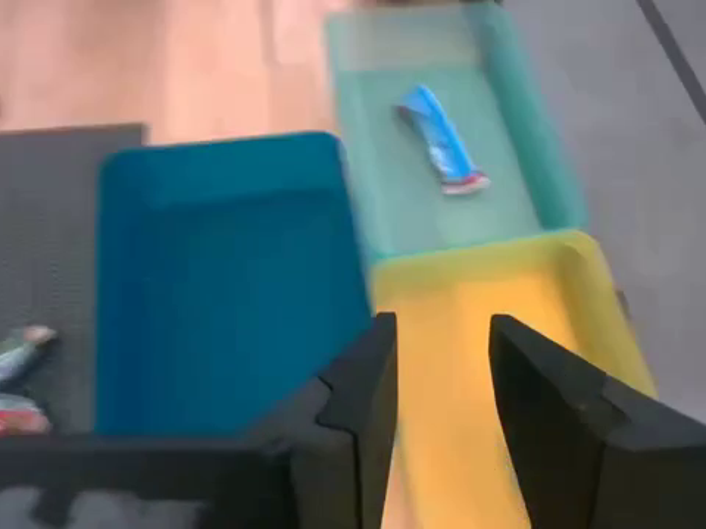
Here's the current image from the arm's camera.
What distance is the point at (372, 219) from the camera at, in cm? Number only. 44.1
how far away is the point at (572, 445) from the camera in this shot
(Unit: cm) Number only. 6.4
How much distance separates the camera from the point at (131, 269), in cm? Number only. 40.0
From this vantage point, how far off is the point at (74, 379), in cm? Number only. 38.4
